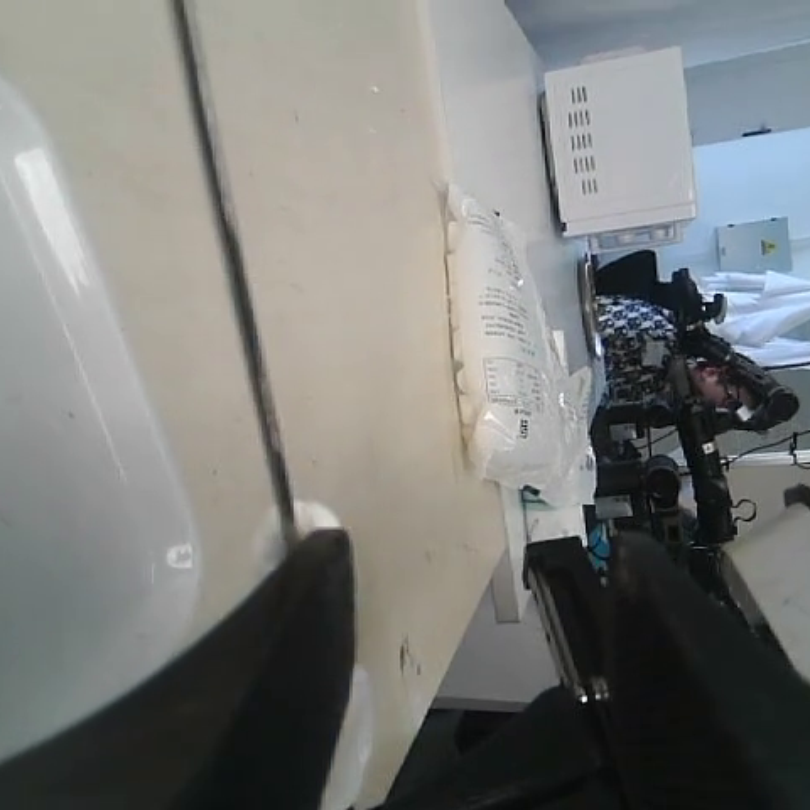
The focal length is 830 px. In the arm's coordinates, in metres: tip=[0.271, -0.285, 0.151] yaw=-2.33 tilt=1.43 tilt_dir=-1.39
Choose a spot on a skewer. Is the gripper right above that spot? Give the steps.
Skewer: at (233, 272)
Spot straight below the gripper: left of the image
Error right in the image ≈ 0.148 m
Error up in the image ≈ 0.203 m
Image right, in the arm's axes = (cos(yaw), sin(yaw)) = (cos(-2.33), sin(-2.33)) = (-0.688, -0.725)
Image up, in the arm's axes = (-sin(yaw), cos(yaw)) = (0.725, -0.688)
Move = error right · image right + error up · image up = 0.148 · (-0.688, -0.725) + 0.203 · (0.725, -0.688) = (0.045, -0.247) m
New position = tip + move = (0.271, -0.285) + (0.045, -0.247) = (0.316, -0.532) m
Distance to move = √(0.045² + (-0.247)²) = 0.251 m
Lined up (within 0.02 m)? 0.251 ≥ 0.02, so no
